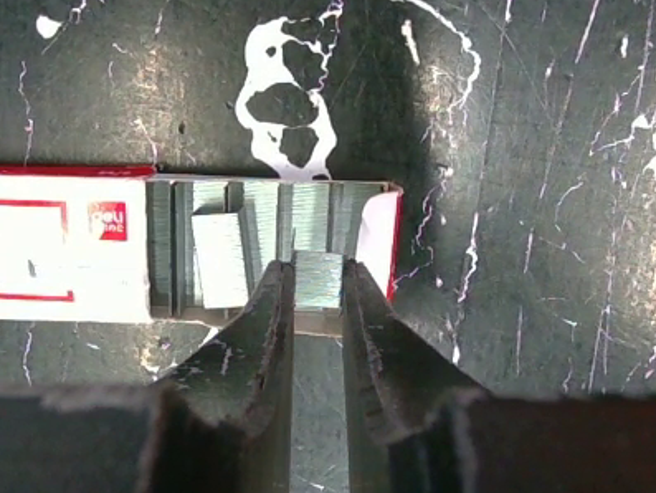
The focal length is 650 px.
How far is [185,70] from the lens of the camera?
6.32 inches

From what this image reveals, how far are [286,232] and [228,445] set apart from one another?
0.125 m

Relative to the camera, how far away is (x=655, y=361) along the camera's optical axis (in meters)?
0.179

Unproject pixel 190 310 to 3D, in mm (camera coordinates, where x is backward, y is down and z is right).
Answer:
(-171, 16, -36)

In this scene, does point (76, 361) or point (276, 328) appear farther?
point (76, 361)

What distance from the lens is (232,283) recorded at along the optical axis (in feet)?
0.552

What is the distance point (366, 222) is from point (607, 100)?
68 mm

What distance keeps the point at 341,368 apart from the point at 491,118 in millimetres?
79

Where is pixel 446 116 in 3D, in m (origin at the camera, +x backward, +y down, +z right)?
(-0.161, -0.033, 0.030)

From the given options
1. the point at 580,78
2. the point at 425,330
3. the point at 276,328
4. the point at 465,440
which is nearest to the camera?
the point at 465,440

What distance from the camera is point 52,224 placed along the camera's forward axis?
0.162 m

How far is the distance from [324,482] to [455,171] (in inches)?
3.91

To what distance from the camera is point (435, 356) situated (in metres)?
0.094

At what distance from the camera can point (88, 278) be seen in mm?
166

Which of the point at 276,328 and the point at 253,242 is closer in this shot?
the point at 276,328

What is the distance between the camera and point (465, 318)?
17.8 centimetres

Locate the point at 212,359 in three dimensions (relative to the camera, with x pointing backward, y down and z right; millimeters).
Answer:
(-91, 16, -16)

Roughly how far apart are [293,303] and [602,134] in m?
0.095

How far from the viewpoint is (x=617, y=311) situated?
175 mm

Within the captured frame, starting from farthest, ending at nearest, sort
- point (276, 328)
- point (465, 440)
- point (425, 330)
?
point (425, 330), point (276, 328), point (465, 440)

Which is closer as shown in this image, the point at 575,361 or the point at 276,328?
the point at 276,328

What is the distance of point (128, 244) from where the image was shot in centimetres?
16.3

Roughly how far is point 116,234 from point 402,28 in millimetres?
87
